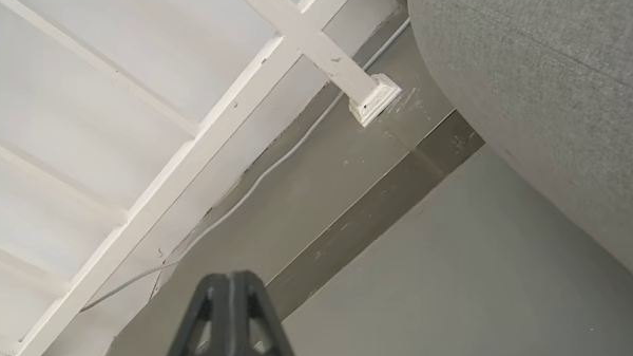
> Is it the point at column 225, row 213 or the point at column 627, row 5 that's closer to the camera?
point at column 627, row 5
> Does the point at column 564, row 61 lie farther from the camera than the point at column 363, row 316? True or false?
False
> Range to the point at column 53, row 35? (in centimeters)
63
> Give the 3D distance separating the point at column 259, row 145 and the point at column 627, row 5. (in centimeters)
81
